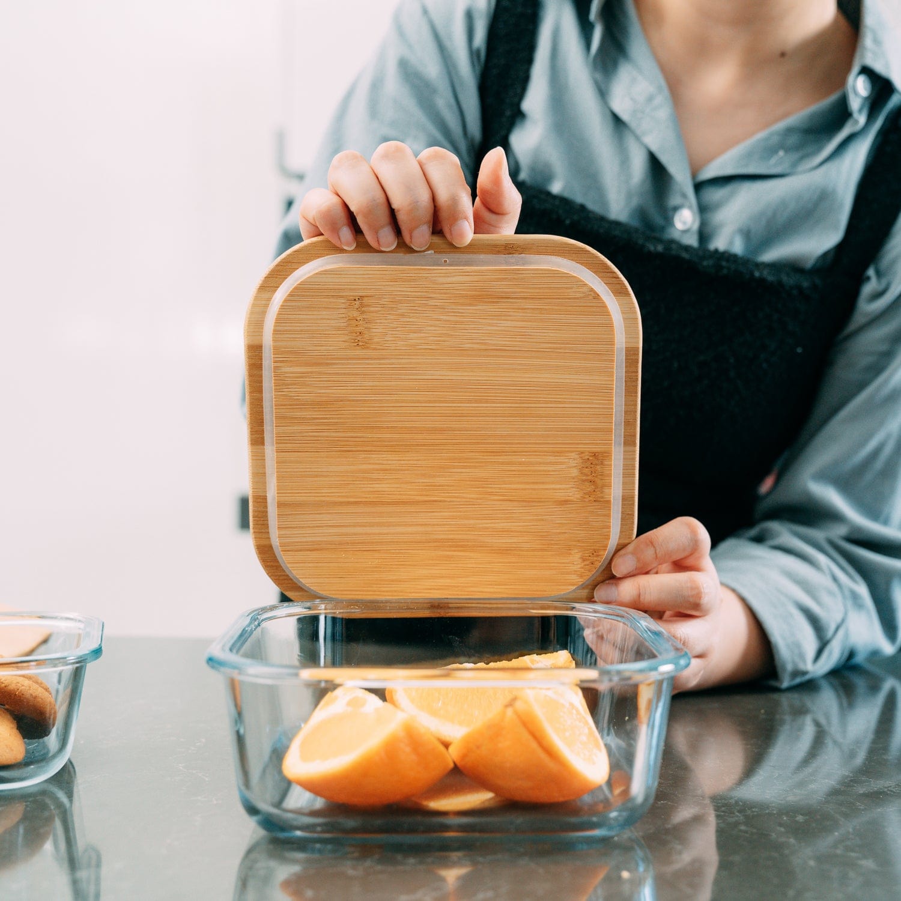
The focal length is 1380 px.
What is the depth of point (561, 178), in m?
0.794
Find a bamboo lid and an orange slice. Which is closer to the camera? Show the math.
Bamboo lid: pixel (442, 419), depth ≈ 61.9 cm
Orange slice: pixel (468, 699), depth ≈ 50.4 cm
Compare the depths: 50.4 < 61.9
Closer: orange slice
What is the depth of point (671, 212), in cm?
78.5
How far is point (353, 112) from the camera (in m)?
0.780
